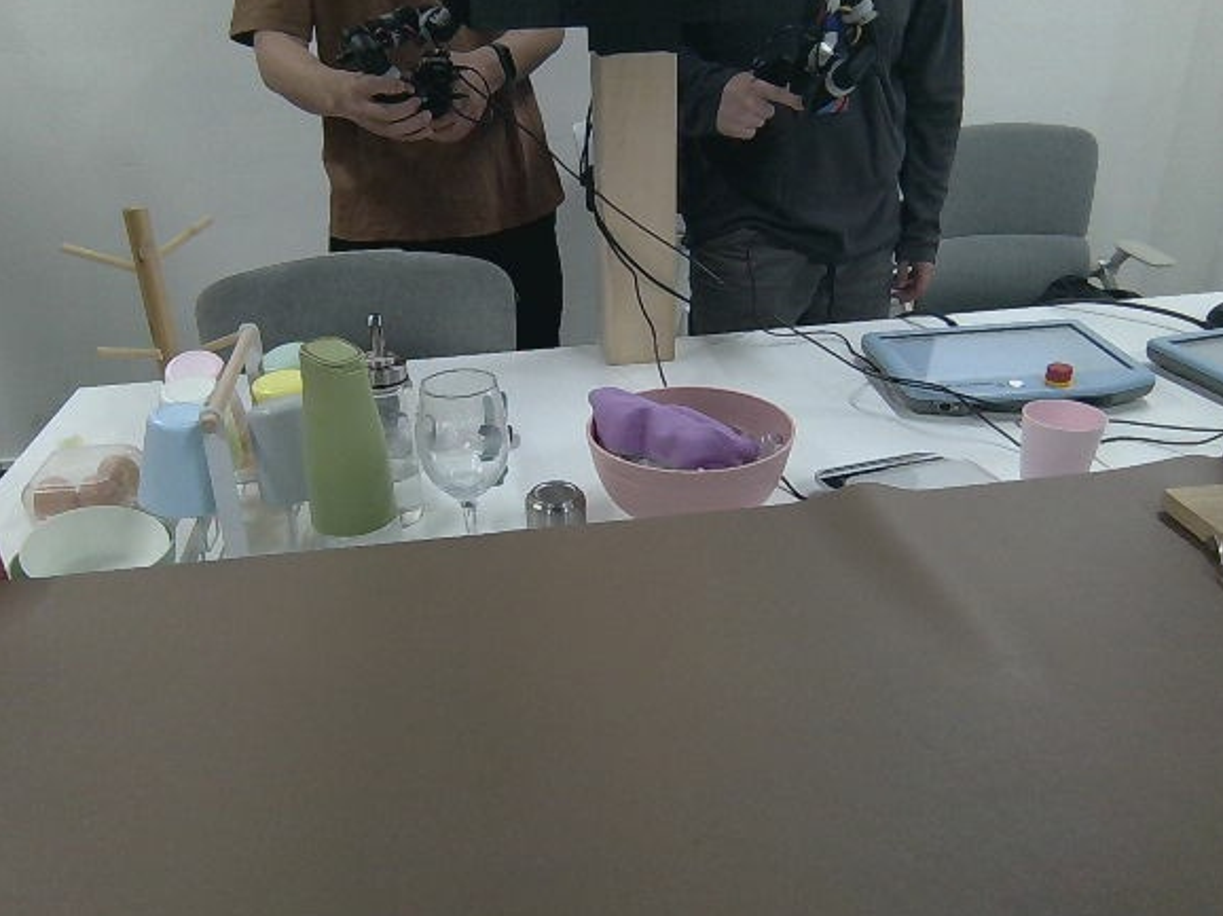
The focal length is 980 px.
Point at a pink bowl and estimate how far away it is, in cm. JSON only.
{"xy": [648, 491], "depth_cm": 86.3}
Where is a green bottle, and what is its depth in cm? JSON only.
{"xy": [343, 432], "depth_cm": 75.5}
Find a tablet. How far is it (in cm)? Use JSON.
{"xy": [955, 371], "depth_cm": 120.9}
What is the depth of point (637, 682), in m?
0.59
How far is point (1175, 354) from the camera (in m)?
1.23
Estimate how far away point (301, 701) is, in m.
0.59
